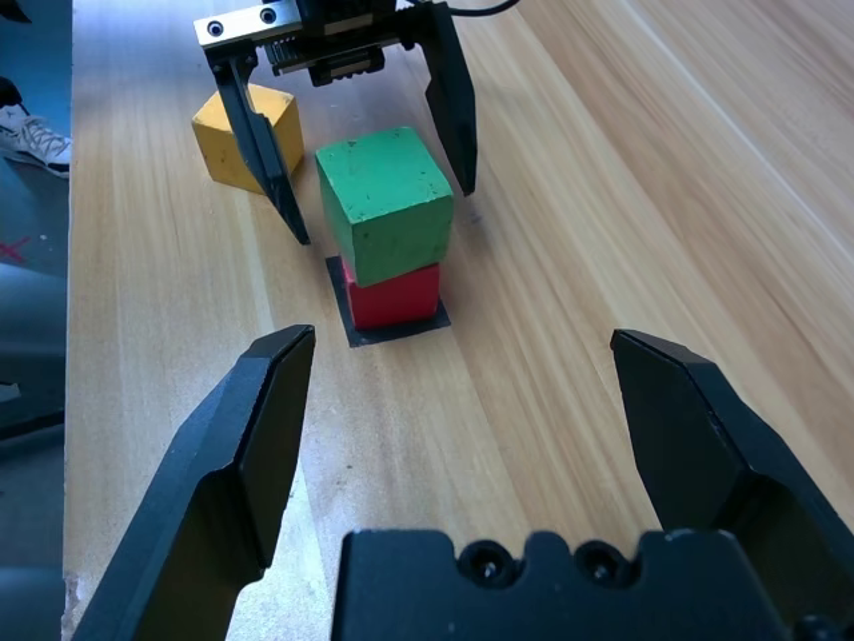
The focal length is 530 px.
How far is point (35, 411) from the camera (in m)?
0.849
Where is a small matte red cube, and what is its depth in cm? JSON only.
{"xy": [402, 299], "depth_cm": 23.3}
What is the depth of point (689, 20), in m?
0.391
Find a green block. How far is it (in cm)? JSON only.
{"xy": [387, 192], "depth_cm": 18.7}
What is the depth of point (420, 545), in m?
0.060
